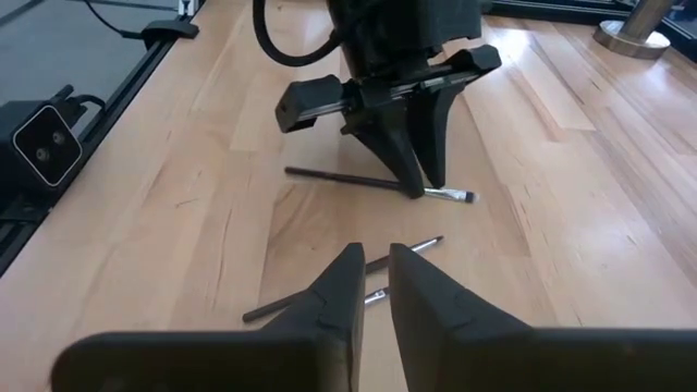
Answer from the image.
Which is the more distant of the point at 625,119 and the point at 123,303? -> point at 625,119
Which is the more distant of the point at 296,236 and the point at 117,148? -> point at 117,148
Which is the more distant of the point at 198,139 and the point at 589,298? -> point at 198,139
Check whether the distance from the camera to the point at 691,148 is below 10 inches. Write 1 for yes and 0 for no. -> 0
